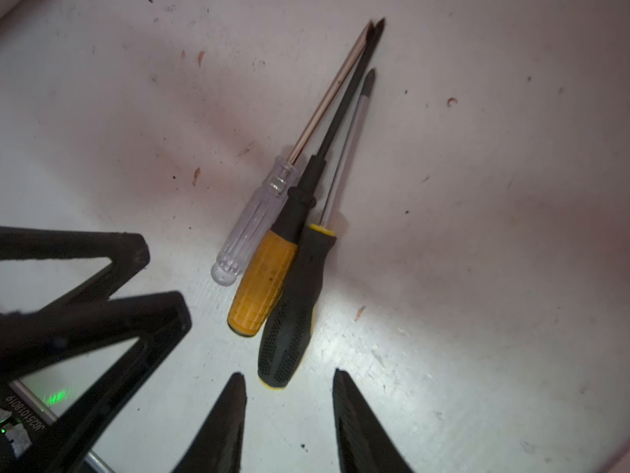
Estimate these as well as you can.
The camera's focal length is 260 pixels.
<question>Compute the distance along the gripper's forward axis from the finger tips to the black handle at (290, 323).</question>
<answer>Around 3.8 cm.</answer>
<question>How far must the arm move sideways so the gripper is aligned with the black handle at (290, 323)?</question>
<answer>0.4 cm right.</answer>
